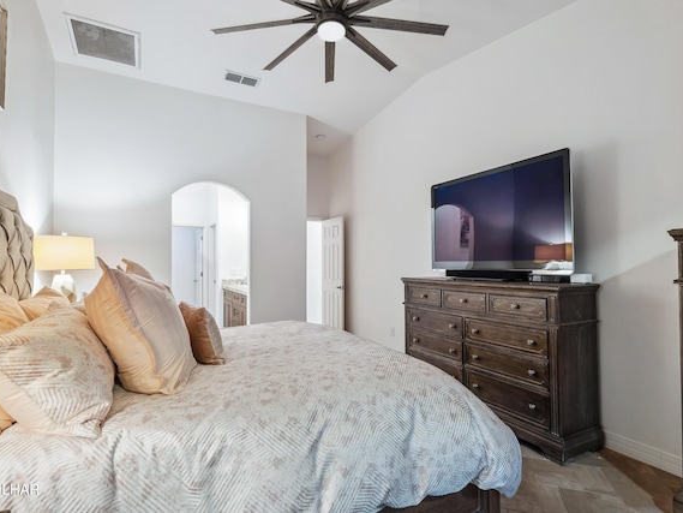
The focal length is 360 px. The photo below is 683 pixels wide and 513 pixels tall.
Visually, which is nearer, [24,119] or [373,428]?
[373,428]

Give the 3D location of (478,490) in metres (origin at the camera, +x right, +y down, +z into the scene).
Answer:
(0.53, 0.91, 1.39)

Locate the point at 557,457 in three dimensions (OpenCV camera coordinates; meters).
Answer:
(1.29, 1.20, 2.15)

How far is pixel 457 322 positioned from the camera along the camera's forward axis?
2.75m

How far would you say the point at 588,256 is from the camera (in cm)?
246

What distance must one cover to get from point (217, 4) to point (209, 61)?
83cm

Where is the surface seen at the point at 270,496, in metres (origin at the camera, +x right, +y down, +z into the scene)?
(-0.20, 0.67, 0.99)

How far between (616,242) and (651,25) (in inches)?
52.0

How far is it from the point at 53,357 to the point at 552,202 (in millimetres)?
2670

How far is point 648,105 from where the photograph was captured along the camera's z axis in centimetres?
220

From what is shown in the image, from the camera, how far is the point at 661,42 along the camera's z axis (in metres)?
2.15

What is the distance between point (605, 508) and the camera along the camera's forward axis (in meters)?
1.78

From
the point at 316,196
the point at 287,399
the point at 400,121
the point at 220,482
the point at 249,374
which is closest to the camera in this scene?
the point at 220,482

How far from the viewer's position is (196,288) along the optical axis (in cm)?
677

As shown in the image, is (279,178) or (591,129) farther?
(279,178)

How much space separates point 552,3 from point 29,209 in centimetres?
404

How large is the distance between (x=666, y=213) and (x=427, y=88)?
2.51 metres

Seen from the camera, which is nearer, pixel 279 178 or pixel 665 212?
pixel 665 212

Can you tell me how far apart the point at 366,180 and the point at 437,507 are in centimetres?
417

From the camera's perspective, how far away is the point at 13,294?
1762 millimetres

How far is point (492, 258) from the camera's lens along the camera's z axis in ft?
9.16

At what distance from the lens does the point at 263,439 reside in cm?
103

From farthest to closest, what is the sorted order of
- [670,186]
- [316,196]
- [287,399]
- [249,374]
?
[316,196] > [670,186] > [249,374] > [287,399]
